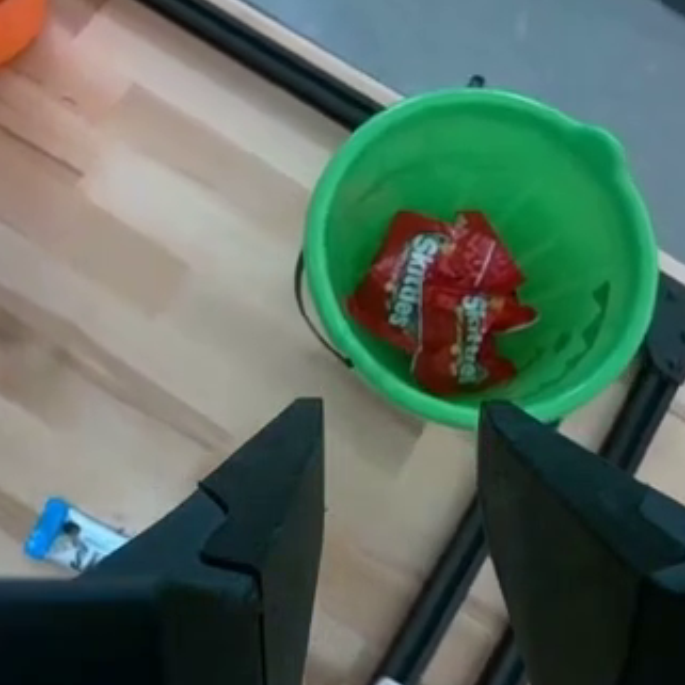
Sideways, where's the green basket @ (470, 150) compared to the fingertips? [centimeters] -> Right: 5.4 cm.
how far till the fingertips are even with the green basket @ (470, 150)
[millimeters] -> 291 mm.
